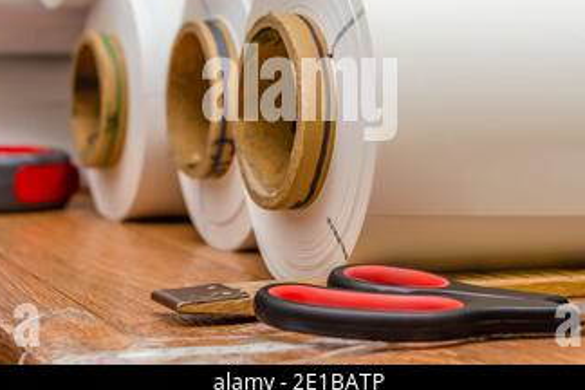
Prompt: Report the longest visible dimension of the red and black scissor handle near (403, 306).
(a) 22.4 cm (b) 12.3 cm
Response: b

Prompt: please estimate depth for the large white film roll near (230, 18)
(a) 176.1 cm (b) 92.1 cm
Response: b

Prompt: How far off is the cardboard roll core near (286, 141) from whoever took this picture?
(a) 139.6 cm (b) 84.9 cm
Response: b

